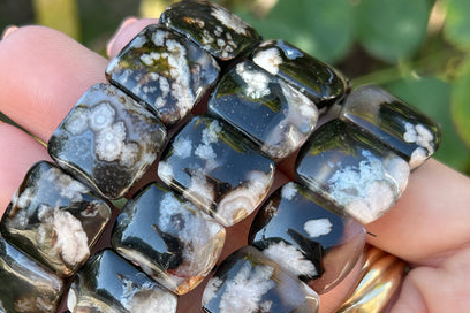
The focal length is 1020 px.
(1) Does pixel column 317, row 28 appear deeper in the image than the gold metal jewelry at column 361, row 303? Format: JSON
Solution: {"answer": true}
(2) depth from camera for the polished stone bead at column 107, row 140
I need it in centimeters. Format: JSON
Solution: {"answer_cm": 16.4}
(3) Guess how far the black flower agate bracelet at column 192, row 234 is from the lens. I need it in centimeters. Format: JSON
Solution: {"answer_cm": 16.3}
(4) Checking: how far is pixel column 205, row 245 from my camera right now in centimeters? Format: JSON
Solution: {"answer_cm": 16.4}
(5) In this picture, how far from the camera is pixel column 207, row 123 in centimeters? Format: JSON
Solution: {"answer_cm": 16.6}
